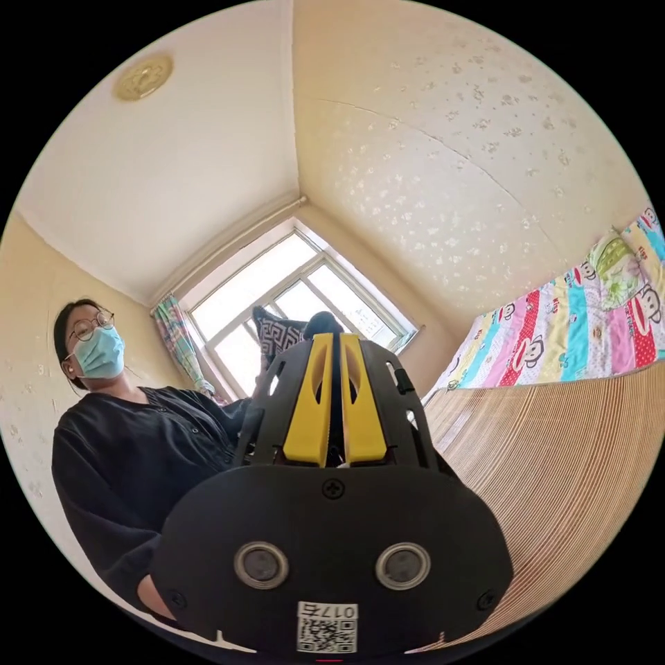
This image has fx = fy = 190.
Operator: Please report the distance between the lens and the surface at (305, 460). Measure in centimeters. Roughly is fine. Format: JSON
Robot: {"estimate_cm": 6}
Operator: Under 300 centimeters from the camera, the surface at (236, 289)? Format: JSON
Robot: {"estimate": true}
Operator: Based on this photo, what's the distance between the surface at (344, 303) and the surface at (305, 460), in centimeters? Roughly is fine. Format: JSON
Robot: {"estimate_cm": 202}
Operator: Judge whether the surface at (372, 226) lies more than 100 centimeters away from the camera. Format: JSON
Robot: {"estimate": true}
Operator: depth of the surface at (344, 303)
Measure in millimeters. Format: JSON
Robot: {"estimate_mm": 2026}
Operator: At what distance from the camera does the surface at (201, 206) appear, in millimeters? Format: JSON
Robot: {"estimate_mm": 1319}
